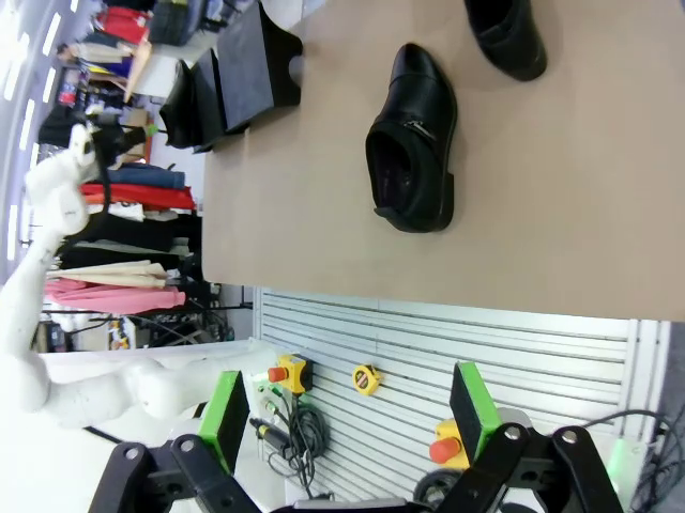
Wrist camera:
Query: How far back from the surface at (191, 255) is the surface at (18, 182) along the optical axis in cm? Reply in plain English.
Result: 157.1 cm behind.
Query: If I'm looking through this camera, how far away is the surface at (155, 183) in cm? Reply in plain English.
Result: Its depth is about 178.3 cm.
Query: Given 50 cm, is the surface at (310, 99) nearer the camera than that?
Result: Nope
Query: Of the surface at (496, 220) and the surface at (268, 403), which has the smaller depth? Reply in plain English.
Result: The surface at (496, 220) is closest.
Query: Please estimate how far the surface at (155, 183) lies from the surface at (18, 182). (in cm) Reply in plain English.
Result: Straight line: 359.3 cm.
